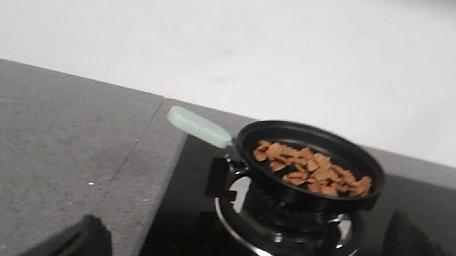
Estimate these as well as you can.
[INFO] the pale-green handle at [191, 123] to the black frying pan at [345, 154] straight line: 8.7 inches
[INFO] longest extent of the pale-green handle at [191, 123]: 2.5 inches
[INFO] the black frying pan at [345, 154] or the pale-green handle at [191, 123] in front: the pale-green handle
